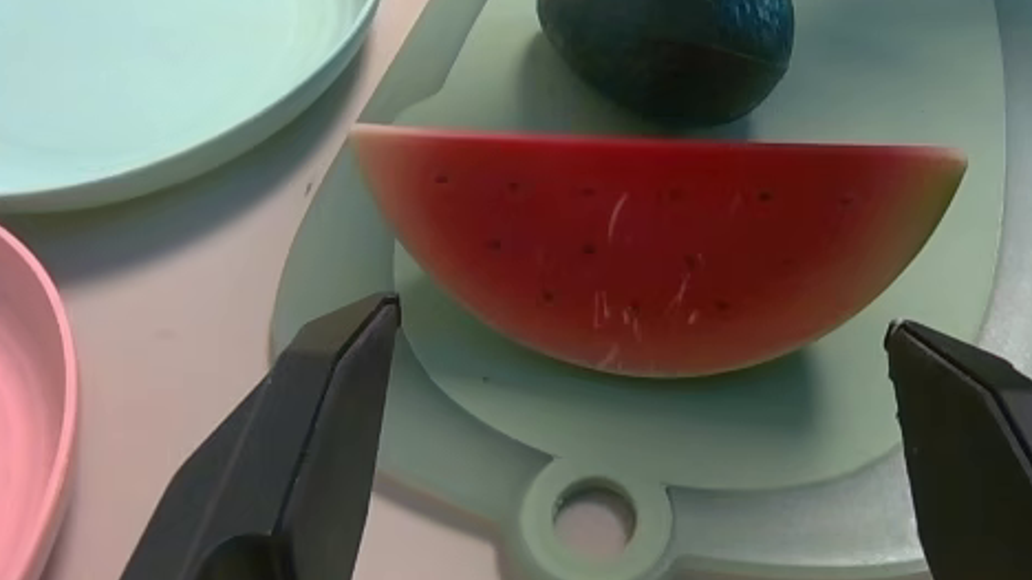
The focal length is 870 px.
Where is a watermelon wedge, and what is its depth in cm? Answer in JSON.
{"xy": [647, 256], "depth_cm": 19.3}
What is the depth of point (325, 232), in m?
0.27
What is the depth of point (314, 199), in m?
0.27
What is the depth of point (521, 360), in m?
0.23
